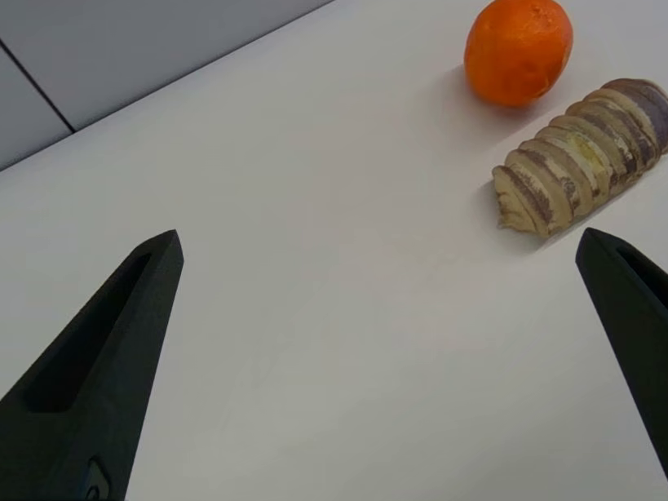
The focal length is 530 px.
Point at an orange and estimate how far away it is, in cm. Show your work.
Location: (519, 42)
Endpoints: (472, 27), (561, 71)
Size in the image = √((561 - 472)² + (71 - 27)²) = 99 px
Real size ≈ 7.1 cm
Distance = focal length × real size / size in the image = 530 × 7.1 / 99 = 38.0 cm
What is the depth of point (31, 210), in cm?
39.7
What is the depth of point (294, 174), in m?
0.403
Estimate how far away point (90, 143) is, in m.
0.418
